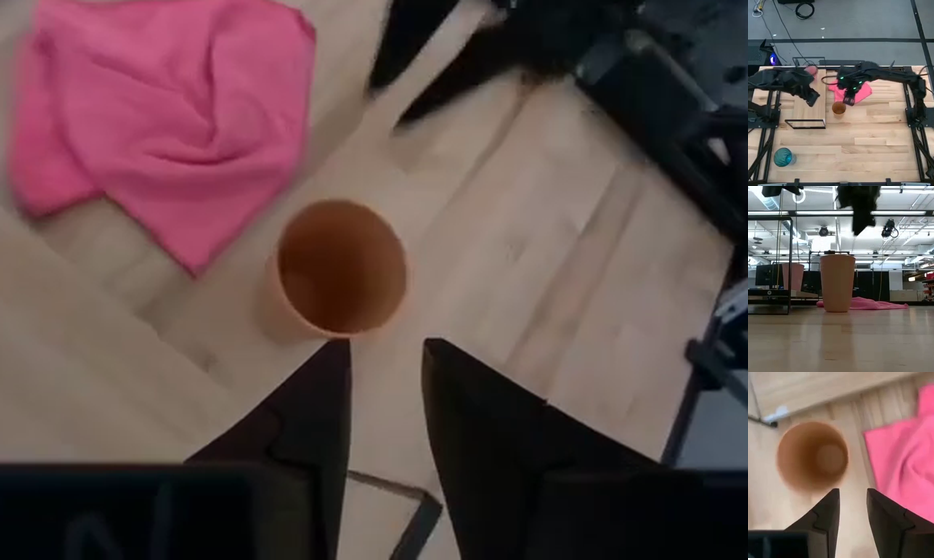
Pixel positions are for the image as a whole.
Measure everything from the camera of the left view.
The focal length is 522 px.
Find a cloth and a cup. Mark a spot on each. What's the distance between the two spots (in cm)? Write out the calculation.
Cloth: pixel (151, 102), depth ≈ 40.2 cm
Cup: pixel (337, 270), depth ≈ 40.1 cm
Difference across the image ≈ 19.5 cm
Depth difference = 40.2 − 40.1 = 0.1 cm
Straight-line distance = √(difference across the image² + depth difference²) = √(19.5² + 0.1²) = 19.5 cm
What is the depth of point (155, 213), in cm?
39.0
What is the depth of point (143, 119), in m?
0.396
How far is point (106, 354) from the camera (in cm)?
32.3
